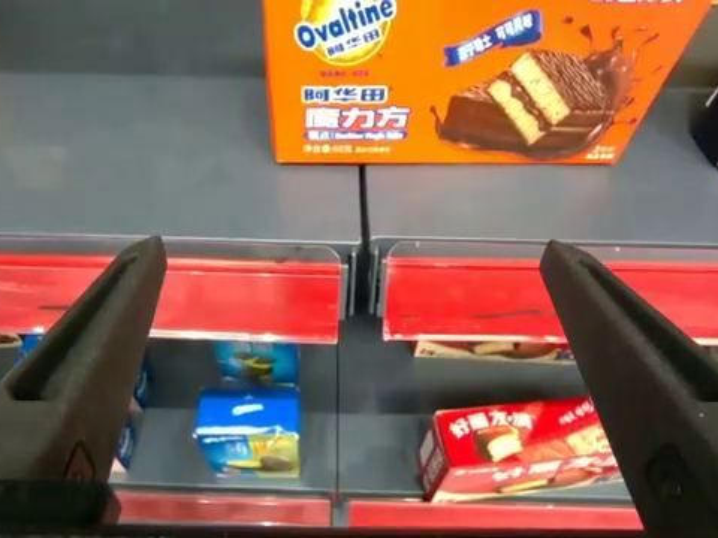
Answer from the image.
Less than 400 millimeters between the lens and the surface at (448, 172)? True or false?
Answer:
True.
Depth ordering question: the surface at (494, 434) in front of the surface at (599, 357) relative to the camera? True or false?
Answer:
False.
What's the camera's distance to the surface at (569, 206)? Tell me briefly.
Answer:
Roughly 245 millimeters.
